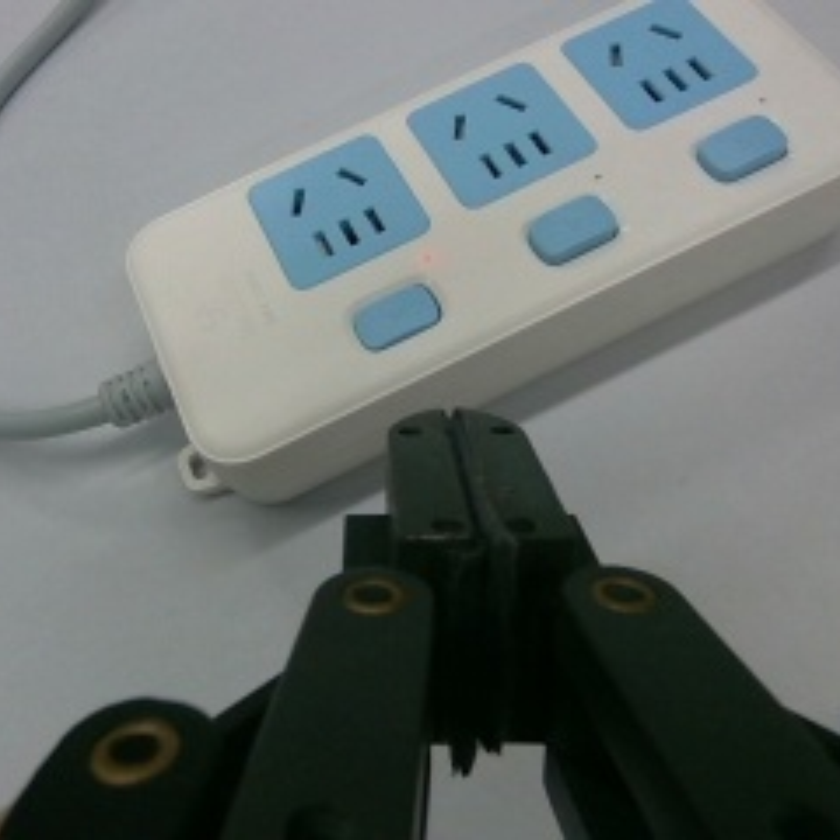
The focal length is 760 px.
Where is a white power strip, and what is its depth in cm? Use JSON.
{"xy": [488, 225], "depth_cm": 16.8}
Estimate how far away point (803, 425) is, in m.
0.172
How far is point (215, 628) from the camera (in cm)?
17.1
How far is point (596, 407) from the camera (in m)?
0.180
